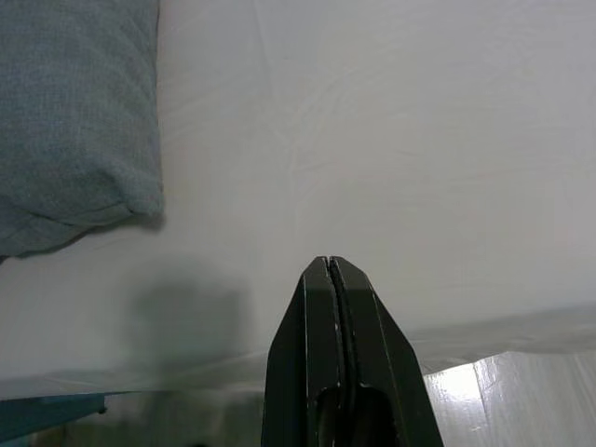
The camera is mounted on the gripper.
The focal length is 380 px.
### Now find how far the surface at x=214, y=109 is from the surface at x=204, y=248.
Best guess: 14.4 cm.

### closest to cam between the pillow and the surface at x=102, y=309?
The pillow is closer to the camera.

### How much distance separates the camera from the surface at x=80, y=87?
The surface at x=80, y=87 sits about 27.2 cm away.

